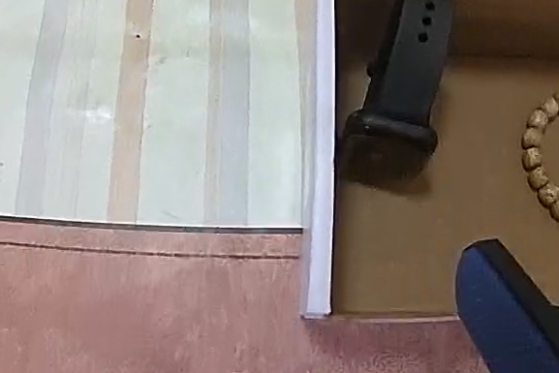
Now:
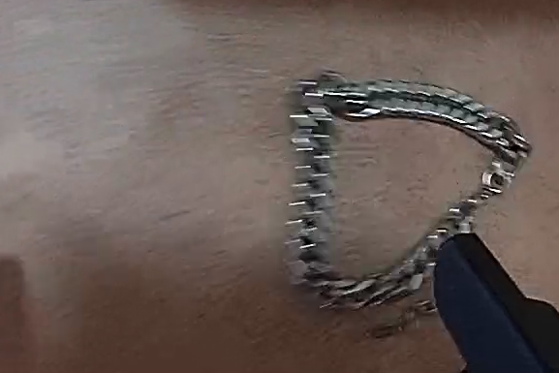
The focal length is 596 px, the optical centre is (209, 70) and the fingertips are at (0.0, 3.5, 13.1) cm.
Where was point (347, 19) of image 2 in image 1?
[441, 360]
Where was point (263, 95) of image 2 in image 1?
out of view
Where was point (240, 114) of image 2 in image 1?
out of view
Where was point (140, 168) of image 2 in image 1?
out of view
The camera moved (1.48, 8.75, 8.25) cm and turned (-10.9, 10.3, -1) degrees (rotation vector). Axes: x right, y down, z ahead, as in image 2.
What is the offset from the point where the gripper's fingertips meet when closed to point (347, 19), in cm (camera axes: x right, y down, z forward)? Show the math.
Match in image 1: (441, 360)
Lens distortion: too large to triangulate
Depth ~ 15.0 cm
Right of the camera = (x - centre x) * depth / focal length = (347 - 209) * 15.0 / 596 = 3.5 cm
Down from the camera = (y - centre y) * depth / focal length = (19 - 70) * 15.0 / 596 = -1.3 cm
From the fingertips = (right, down, depth) - fingertips = (3.5, -1.3, 15.0) - (0.0, 3.5, 13.1) = (3.5, -4.8, 1.9) cm
Would closing now pinch that exact spot? no
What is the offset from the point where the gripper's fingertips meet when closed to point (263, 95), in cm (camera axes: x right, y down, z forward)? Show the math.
Match in image 1: out of view, so can't triangulate
Depth ~ 14.4 cm
Right of the camera = (x - centre x) * depth / focal length = (263 - 209) * 14.4 / 596 = 1.3 cm
Down from the camera = (y - centre y) * depth / focal length = (95 - 70) * 14.4 / 596 = 0.6 cm
From the fingertips = (right, down, depth) - fingertips = (1.3, 0.6, 14.4) - (0.0, 3.5, 13.1) = (1.3, -2.9, 1.3) cm
Would closing now pinch that exact spot? no
